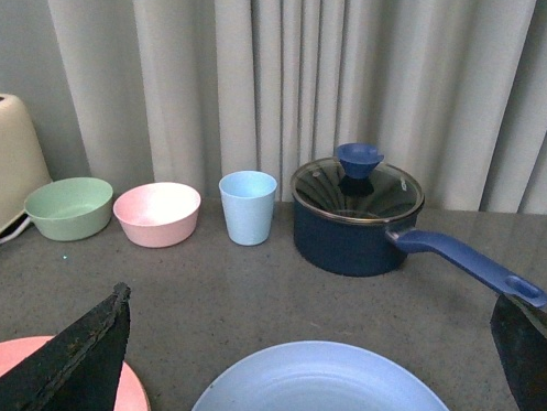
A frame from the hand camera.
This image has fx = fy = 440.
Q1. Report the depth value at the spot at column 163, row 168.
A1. Approx. 69.0 centimeters.

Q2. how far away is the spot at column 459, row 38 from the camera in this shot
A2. Approx. 58.9 centimeters.

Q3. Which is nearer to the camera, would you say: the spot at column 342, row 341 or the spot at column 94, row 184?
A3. The spot at column 342, row 341.

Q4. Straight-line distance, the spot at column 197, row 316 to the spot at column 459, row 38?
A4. Approx. 49.5 centimeters.

